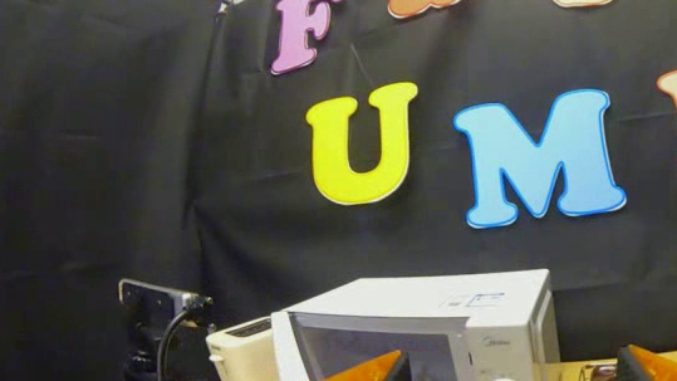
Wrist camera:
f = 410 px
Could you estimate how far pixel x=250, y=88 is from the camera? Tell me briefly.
The camera is 126.0 cm from pixel x=250, y=88.
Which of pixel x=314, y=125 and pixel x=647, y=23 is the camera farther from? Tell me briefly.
Pixel x=314, y=125 is farther.
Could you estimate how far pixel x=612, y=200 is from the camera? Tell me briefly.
Depth: 66.5 cm.
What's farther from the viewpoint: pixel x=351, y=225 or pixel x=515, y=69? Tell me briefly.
Pixel x=351, y=225 is more distant.
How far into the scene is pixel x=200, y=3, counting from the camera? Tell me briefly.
Estimated at 142.6 cm.
